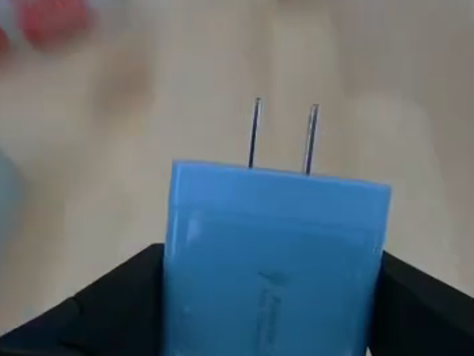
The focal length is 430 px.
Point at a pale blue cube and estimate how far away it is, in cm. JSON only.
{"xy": [274, 296], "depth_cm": 9.0}
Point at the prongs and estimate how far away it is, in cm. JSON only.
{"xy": [310, 140], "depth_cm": 27.3}
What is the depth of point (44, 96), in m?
0.349
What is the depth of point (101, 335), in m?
0.064
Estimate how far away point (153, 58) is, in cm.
34.6
